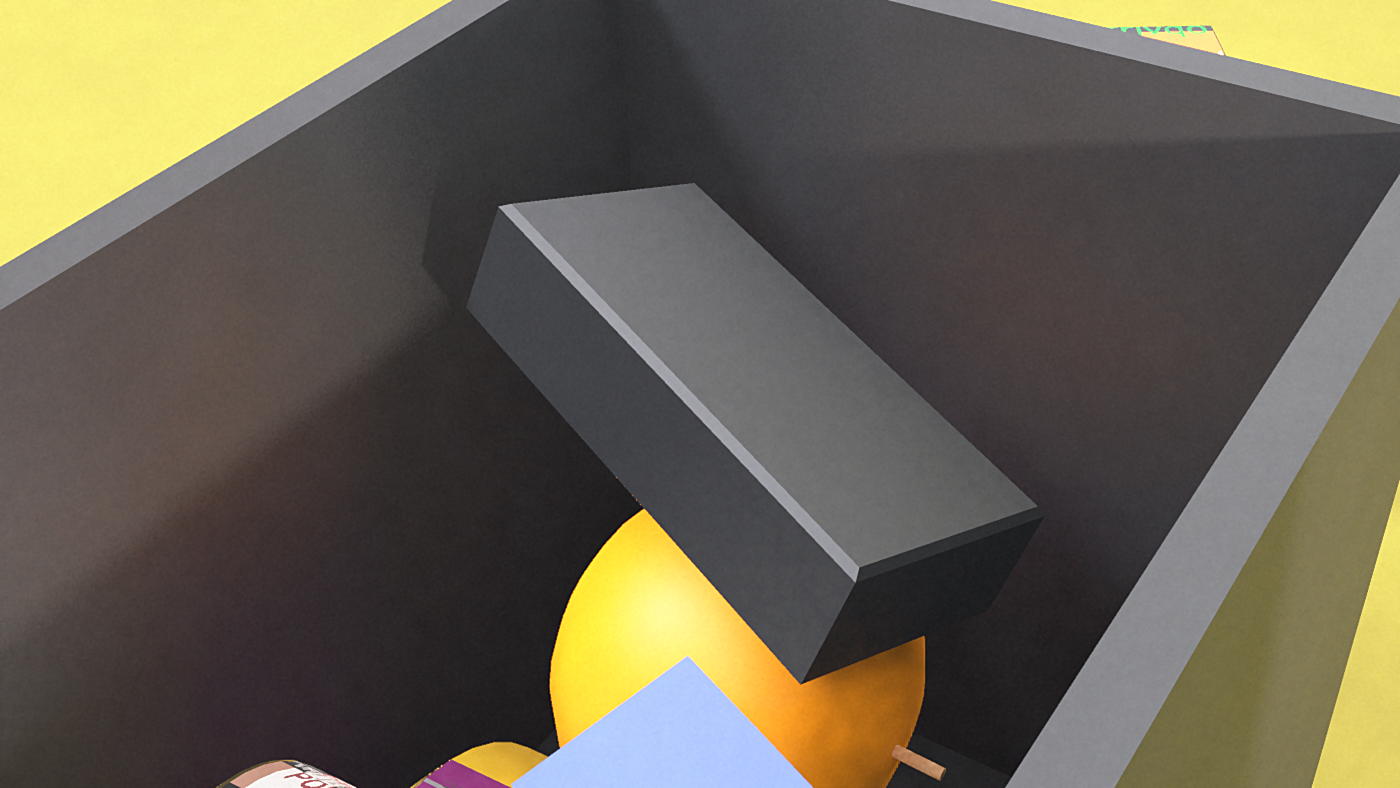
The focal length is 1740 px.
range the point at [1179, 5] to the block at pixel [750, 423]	629 mm
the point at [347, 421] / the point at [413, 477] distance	31 mm
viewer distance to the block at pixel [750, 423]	298 mm
